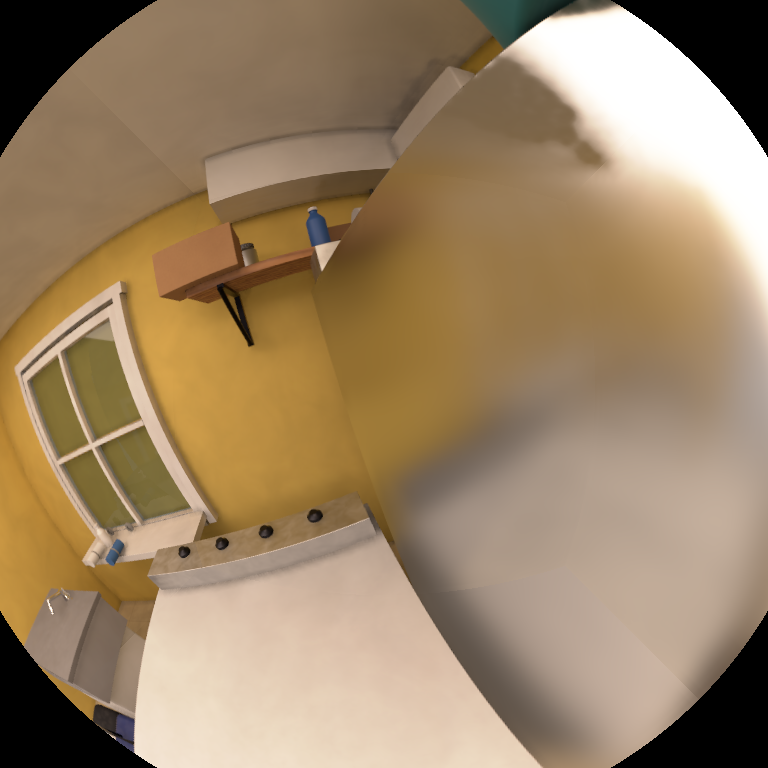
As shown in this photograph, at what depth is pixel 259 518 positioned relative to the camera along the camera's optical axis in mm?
1500

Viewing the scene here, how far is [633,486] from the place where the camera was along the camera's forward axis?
0.072 m

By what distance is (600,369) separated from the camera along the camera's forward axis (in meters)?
0.081

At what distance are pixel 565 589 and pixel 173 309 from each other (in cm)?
168.6

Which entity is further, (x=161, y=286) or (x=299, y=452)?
(x=299, y=452)

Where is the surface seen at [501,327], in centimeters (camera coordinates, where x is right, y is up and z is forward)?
(6.2, 3.0, 13.0)

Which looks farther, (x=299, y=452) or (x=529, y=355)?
(x=299, y=452)

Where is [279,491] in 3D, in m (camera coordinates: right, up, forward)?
(-0.657, -0.676, 1.512)

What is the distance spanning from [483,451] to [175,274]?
1.091 metres

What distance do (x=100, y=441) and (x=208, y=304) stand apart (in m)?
1.158

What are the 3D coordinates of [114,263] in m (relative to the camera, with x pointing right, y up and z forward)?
(-1.562, 0.698, 0.875)

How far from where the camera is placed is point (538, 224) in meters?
0.083

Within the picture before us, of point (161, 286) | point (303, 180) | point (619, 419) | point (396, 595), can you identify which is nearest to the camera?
point (619, 419)

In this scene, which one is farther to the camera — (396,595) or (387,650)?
(396,595)

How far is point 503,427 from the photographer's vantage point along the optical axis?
0.155 meters

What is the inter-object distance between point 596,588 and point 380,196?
32.8cm

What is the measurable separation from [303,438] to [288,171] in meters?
1.416

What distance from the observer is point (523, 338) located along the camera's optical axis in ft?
0.385

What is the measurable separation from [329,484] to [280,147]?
191.8 centimetres

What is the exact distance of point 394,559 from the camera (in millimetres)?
686

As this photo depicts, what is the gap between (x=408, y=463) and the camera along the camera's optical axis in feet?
1.344

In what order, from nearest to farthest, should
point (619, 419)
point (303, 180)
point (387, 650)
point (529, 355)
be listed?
1. point (619, 419)
2. point (529, 355)
3. point (387, 650)
4. point (303, 180)

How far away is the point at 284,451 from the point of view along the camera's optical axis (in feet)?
4.839
